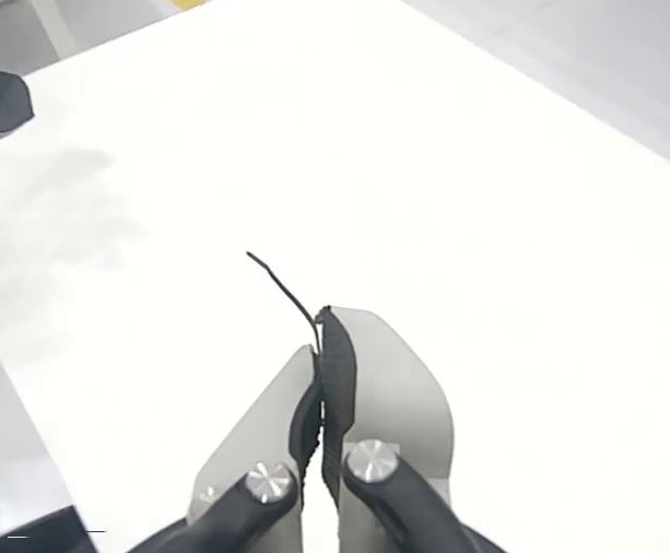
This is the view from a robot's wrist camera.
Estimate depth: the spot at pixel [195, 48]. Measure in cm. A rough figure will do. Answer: 61 centimeters, roughly.
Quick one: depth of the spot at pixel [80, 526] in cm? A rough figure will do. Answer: I'd say 65 centimeters.
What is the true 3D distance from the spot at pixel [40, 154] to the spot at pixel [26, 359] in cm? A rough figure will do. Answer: Around 24 centimeters, point to point.
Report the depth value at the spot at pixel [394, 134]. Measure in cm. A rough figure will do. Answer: 52 centimeters, roughly.
